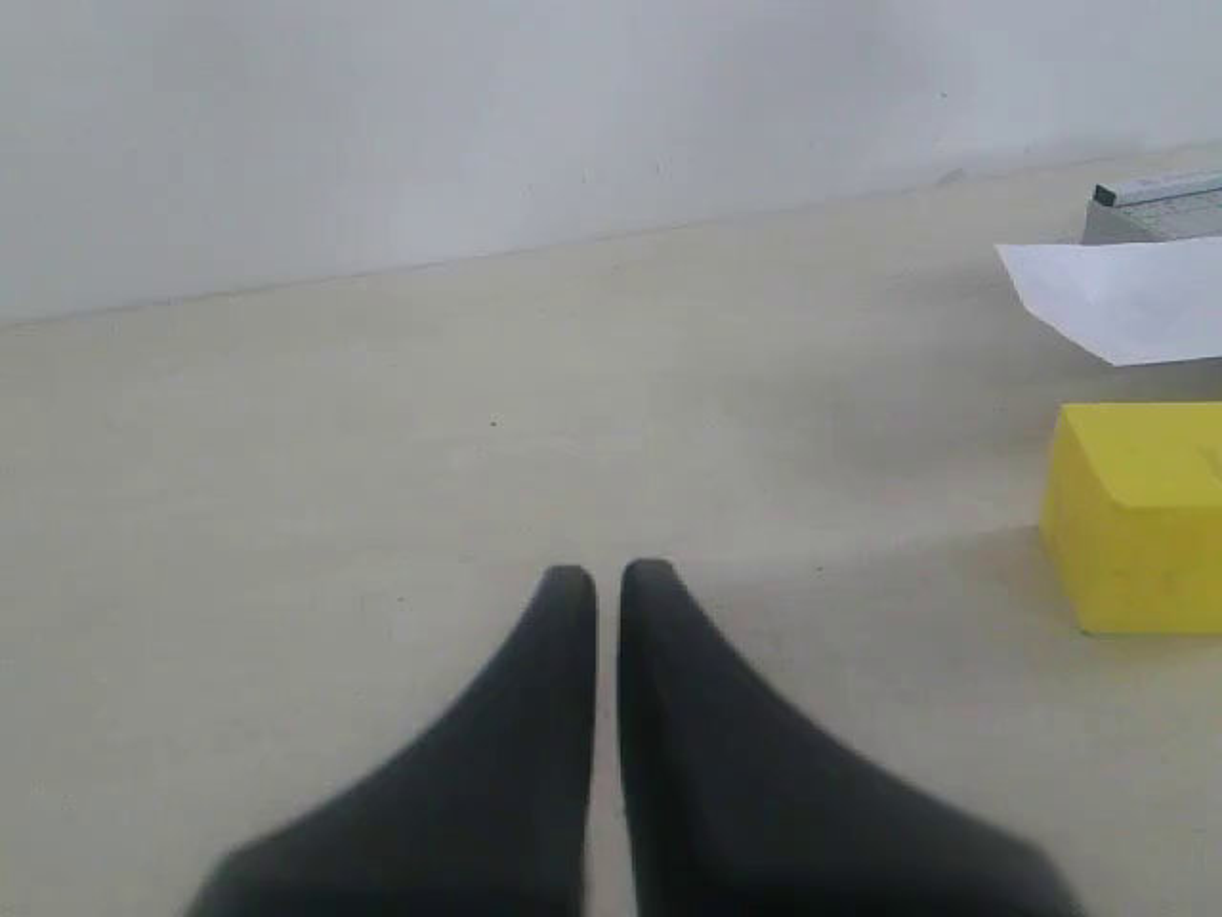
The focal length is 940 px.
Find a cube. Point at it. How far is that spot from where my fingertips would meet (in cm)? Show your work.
Where the fingertips would meet: at (620, 667), depth: about 12.0 cm
Cube: at (1138, 512), depth: about 31.2 cm
Ahead = object depth - fingertip depth = 31.2 - 12.0 = 19.2 cm
Right of the fingertips: about 17.3 cm
Down from the fingertips: about 0.0 cm
Total distance = sqrt(ahead^2 + right^2 + down^2) = sqrt(19.2^2 + 17.3^2 + 0.0^2) = 25.8 cm
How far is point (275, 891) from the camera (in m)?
0.050
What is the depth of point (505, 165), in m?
0.665
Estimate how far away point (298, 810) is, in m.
0.313
